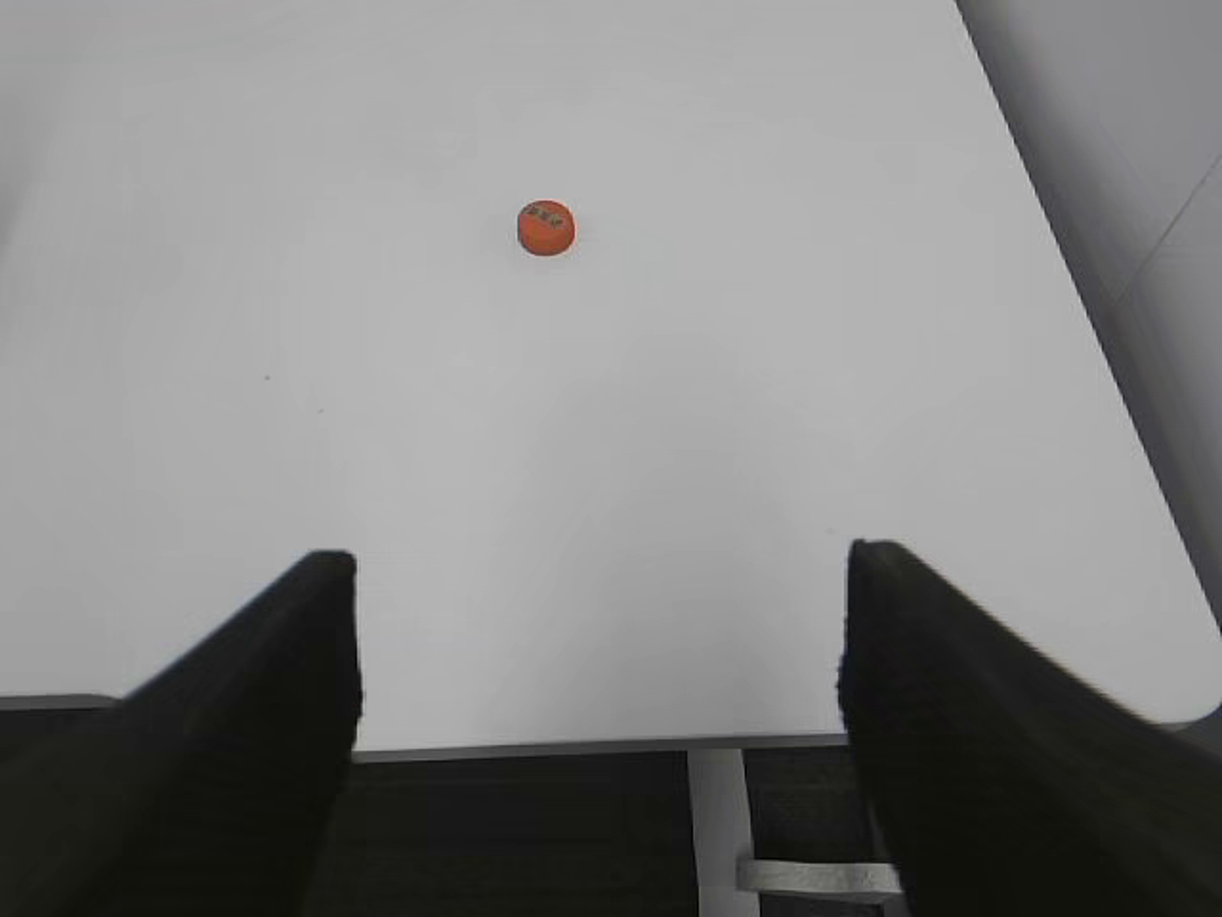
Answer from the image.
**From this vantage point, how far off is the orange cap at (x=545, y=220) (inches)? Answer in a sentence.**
The range from the camera to the orange cap at (x=545, y=220) is 18.6 in.

